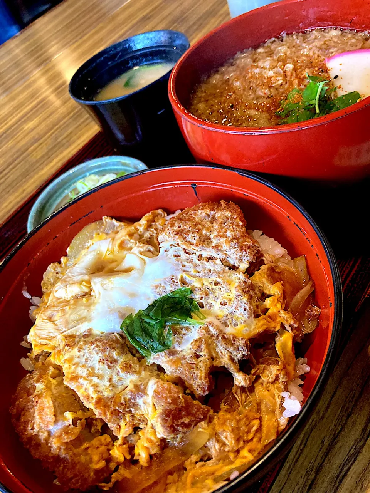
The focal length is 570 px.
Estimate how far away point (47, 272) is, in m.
0.374
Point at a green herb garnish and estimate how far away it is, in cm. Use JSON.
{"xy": [161, 321], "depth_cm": 30.5}
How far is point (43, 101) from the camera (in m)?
0.562
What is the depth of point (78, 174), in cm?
45.7
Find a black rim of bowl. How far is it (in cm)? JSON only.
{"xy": [131, 54], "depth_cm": 46.6}
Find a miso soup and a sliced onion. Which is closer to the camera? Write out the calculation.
Miso soup: pixel (134, 80), depth ≈ 46.8 cm
Sliced onion: pixel (91, 233), depth ≈ 38.2 cm
Compare the depths: 38.2 < 46.8
Closer to the camera: sliced onion
